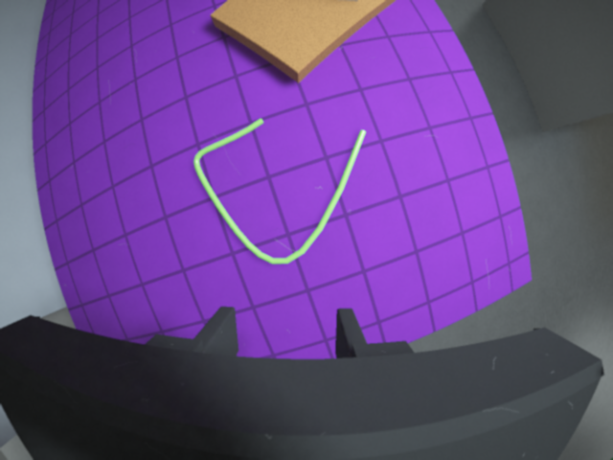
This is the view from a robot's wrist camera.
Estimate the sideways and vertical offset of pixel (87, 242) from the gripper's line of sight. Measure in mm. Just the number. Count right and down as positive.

[-233, -22]

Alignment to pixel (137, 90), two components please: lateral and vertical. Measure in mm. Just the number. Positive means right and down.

[-170, -184]

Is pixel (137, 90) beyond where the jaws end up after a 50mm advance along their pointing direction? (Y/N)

Y

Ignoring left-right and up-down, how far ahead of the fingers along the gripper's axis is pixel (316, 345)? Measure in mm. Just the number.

121

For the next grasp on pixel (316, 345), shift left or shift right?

right

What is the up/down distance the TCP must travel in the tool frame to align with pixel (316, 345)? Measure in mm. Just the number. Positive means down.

74

